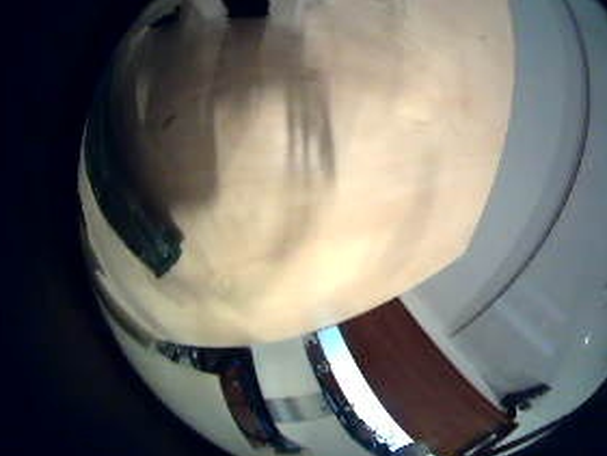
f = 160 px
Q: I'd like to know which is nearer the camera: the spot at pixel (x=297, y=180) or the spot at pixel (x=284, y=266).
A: The spot at pixel (x=297, y=180) is the nearer one.
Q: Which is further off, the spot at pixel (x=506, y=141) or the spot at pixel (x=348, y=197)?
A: Farther: the spot at pixel (x=506, y=141)
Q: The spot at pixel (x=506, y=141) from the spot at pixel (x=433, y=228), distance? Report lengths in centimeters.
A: approx 63 centimeters
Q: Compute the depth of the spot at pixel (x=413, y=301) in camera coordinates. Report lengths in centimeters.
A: It's about 117 centimeters away.
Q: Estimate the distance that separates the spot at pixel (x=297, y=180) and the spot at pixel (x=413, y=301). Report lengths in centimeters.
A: Somewhere around 158 centimeters.
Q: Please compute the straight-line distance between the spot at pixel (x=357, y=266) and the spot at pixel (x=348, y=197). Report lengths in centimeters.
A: It's about 7 centimeters.
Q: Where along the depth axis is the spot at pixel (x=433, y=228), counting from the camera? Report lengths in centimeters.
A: Roughly 13 centimeters from the viewpoint.
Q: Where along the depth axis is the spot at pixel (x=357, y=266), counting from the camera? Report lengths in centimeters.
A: 14 centimeters from the camera.
